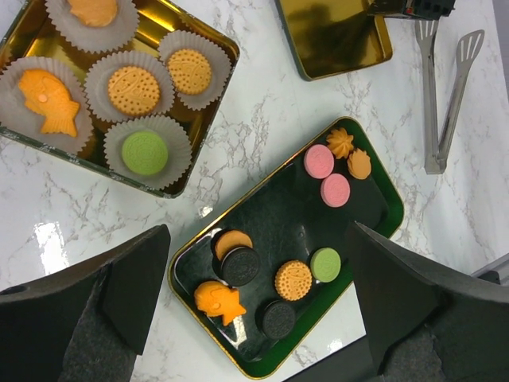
Question: If I draw an arrow from the gripper to the lid located at (334,36), does it point right or left?
A: left
B: right
Answer: B

Question: Would someone who claims the tin located at (159,24) lies left of the image centre be mistaken?
A: no
B: yes
Answer: A

Question: Suppose you stand behind the camera facing the same way. Which shoulder, left or right, is the tin located at (159,24) farther from?
A: left
B: right
Answer: B

